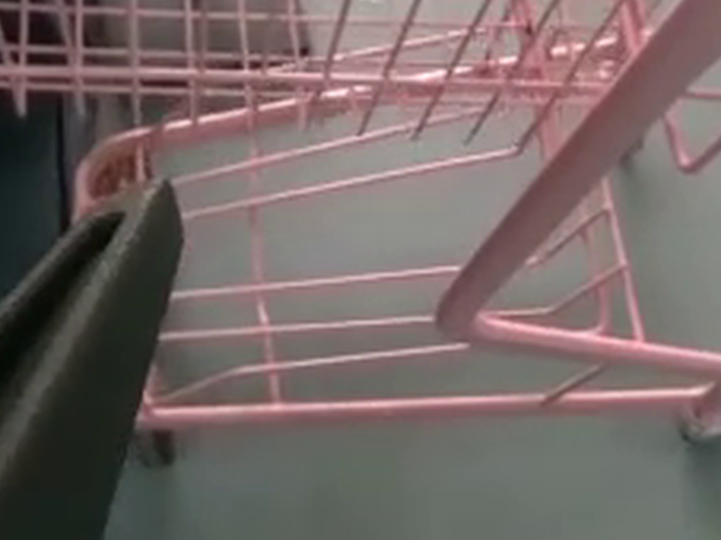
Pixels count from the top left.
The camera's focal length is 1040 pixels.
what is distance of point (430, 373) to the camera About 104.5 centimetres
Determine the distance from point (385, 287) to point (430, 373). About 9.9 centimetres
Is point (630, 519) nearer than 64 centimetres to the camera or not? No
